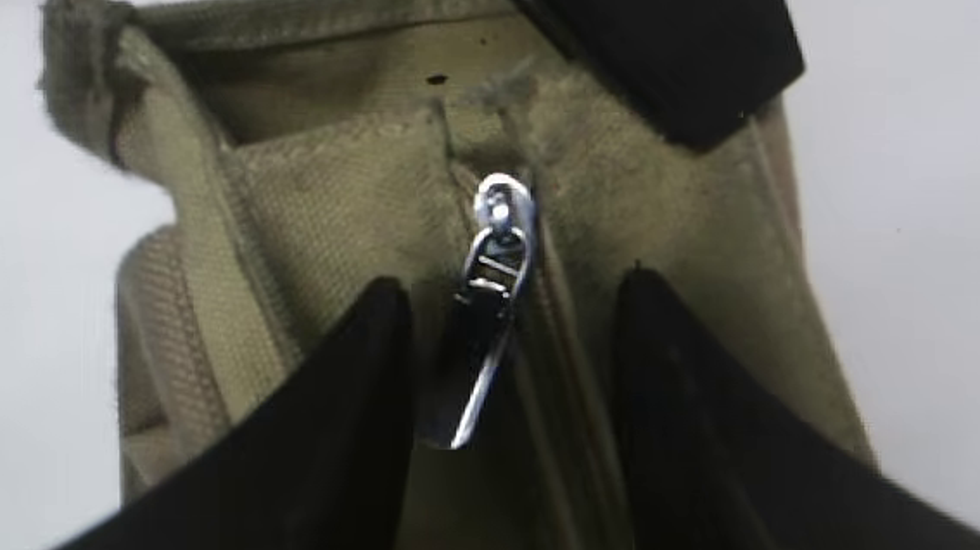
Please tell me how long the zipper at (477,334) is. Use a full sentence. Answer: The span of the zipper at (477,334) along its longest direction is 0.038 metres.
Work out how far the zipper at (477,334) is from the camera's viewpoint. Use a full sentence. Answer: Seen from the camera, the zipper at (477,334) lies at a depth of 0.115 metres.
